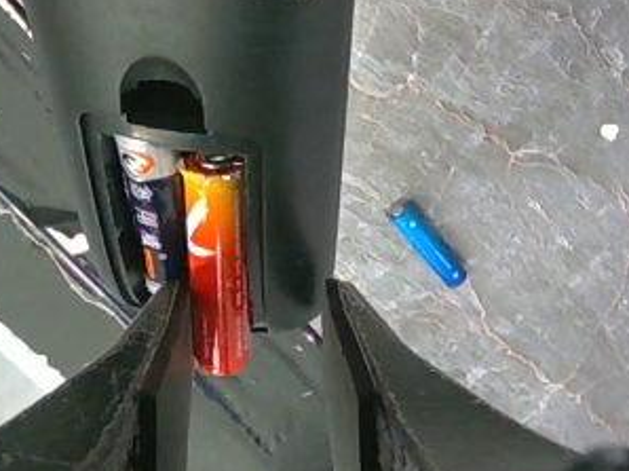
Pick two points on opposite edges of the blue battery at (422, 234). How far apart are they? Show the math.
True size ≈ 4.4 cm
Opposite edges: (397, 203), (463, 283)
Size in pixels = √((463 - 397)² + (283 - 203)²) = 104 px
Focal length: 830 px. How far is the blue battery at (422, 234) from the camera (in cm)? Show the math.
Distance from the camera = focal length × true size / size in pixels = 830 × 4.4 / 104 = 35.1 cm
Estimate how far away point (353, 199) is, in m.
0.336
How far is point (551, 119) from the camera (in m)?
0.311
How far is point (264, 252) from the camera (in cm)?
13.3
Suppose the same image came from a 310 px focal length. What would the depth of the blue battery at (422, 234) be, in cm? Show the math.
Distance from the camera = focal length × true size / size in pixels = 310 × 4.4 / 104 = 13.1 cm
